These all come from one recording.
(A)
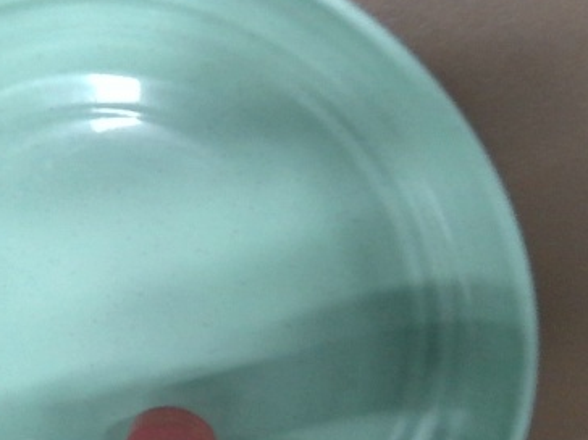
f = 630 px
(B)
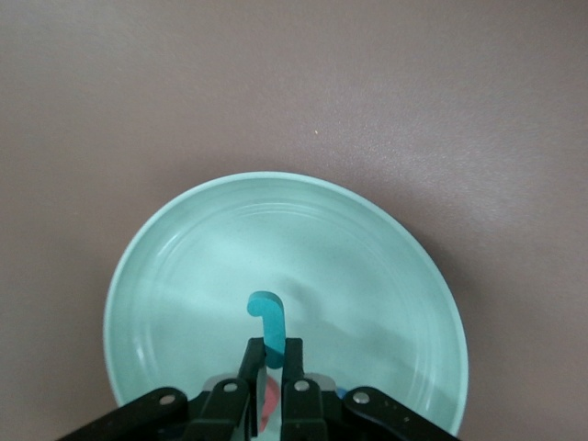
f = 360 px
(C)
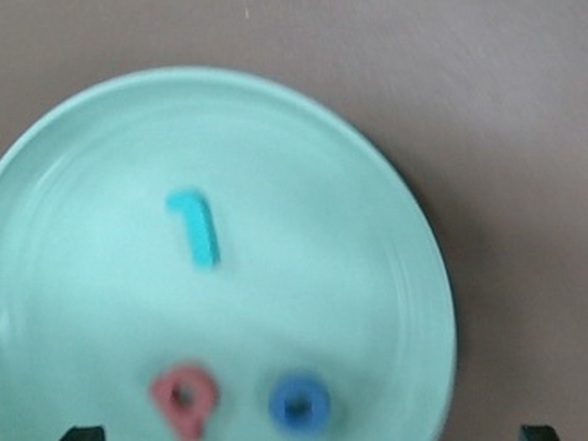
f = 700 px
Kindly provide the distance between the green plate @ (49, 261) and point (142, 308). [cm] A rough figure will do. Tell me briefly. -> 4 centimetres
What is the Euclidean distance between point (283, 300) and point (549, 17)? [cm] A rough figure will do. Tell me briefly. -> About 15 centimetres, straight-line.
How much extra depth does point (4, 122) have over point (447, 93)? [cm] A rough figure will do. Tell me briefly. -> About 4 centimetres further away.
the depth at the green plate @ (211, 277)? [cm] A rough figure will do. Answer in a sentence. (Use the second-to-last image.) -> It's roughly 21 centimetres from the lens.
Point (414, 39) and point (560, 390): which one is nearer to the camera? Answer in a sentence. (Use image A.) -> It's point (414, 39).
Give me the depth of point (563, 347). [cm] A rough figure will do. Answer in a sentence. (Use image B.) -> It's about 18 centimetres away.
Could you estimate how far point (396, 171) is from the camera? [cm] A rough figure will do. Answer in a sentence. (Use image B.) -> That's 18 centimetres.
